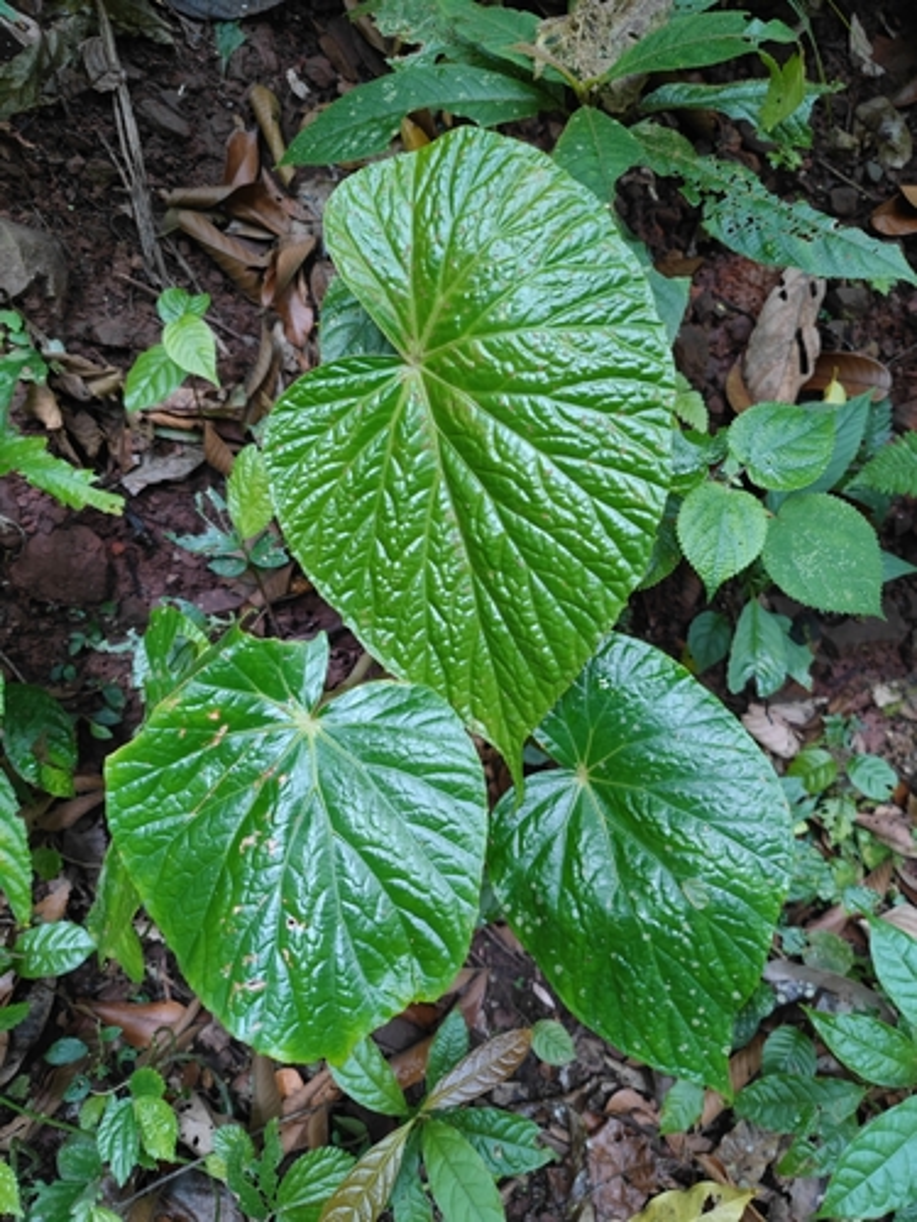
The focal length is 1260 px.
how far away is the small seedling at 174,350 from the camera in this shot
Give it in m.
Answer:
0.505
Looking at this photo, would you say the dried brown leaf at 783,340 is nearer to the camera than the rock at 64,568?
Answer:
nope
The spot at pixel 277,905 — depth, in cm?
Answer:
38.8
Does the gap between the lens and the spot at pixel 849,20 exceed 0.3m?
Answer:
yep
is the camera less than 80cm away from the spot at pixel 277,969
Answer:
yep
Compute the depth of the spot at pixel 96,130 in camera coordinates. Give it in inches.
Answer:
23.1
